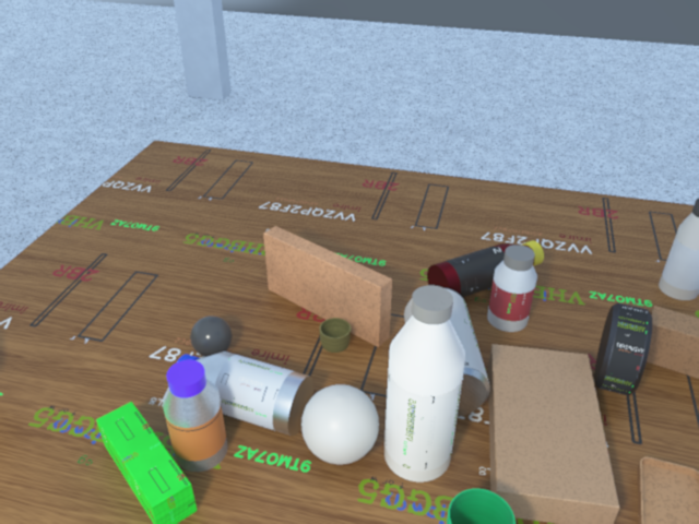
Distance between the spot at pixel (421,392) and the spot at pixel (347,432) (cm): 7.9 cm
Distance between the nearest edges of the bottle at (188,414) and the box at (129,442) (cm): 0.9 cm
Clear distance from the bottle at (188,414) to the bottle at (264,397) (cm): 0.7 cm
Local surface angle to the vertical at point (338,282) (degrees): 0°
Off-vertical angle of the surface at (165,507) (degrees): 1°
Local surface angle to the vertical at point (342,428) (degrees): 43°
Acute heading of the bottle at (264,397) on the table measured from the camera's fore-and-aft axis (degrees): 69°
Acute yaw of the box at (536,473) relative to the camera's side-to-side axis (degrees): 81°
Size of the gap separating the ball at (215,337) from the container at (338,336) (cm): 9.1 cm
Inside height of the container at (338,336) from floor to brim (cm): 1.6 cm
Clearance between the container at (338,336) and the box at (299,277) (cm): 0.7 cm
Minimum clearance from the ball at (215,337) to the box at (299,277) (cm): 9.1 cm
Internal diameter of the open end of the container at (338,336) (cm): 3.0 cm
